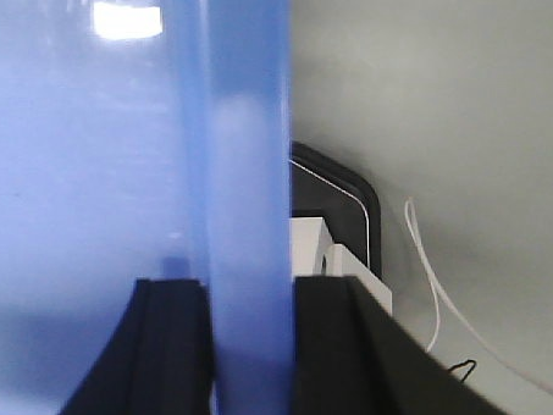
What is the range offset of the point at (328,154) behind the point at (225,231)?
around 108.9 cm
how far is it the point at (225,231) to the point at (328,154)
around 110.0 cm
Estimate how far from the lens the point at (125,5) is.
around 12.3 cm
